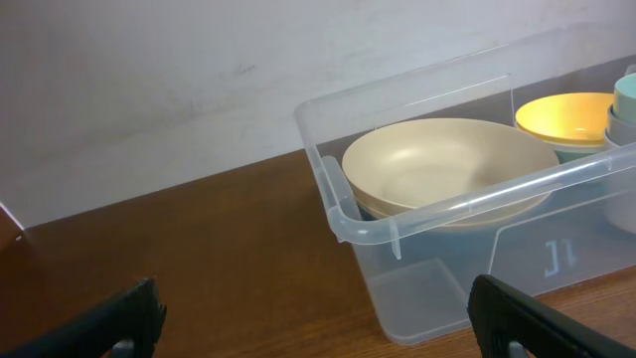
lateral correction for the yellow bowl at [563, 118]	Right.
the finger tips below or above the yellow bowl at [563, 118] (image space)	Below.
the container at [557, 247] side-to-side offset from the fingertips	168 millimetres right.
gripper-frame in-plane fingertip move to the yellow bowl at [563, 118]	299 millimetres right and 33 millimetres down.
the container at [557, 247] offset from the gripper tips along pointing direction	110 millimetres.
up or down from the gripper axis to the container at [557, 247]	Down.
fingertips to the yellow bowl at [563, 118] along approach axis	314 millimetres.
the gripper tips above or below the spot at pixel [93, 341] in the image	Above.
